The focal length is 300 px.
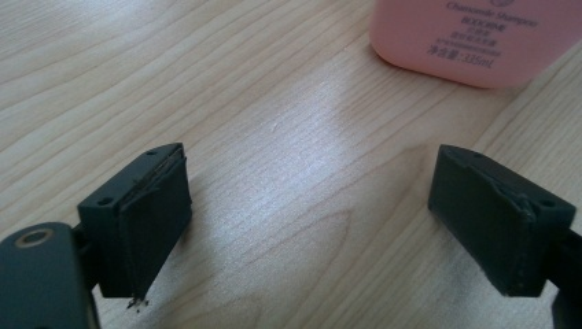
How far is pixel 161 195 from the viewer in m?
0.07

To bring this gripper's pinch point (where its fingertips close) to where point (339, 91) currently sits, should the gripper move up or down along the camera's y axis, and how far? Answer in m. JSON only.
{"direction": "up", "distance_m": 0.032}

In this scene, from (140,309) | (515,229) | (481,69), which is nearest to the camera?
(515,229)

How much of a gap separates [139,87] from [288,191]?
0.07 meters

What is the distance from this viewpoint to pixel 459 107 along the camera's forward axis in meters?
0.12

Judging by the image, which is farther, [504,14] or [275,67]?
[275,67]

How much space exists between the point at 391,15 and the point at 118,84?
108mm

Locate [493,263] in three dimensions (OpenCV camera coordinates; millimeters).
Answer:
(47, 23, 68)

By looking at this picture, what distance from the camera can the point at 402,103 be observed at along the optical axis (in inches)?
4.72

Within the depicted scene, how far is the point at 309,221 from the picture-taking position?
0.10 m

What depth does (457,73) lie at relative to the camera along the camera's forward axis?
0.374 ft

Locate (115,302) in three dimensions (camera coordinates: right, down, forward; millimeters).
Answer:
(-51, 40, 86)

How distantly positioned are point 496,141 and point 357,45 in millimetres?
69

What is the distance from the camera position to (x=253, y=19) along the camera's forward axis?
13.7cm

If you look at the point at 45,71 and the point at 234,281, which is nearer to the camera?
the point at 234,281

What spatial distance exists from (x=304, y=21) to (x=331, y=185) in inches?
3.21

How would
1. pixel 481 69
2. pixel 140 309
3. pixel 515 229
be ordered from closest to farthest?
pixel 515 229
pixel 140 309
pixel 481 69

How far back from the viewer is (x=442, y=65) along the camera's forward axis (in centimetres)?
11.2

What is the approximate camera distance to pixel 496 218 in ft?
0.22

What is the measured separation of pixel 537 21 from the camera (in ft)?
0.29

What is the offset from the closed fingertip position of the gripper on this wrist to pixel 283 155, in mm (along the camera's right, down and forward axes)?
(-13, -5, -2)

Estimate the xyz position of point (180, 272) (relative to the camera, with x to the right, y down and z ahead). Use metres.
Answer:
(-0.034, 0.033, 0.092)

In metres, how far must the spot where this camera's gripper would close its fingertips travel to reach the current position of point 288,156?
0.01

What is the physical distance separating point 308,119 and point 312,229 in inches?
1.67

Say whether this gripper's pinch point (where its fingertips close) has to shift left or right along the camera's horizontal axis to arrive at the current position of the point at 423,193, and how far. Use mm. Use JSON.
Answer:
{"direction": "right", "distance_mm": 37}

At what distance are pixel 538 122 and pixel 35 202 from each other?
0.619ft

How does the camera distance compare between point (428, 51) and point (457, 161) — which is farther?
point (428, 51)
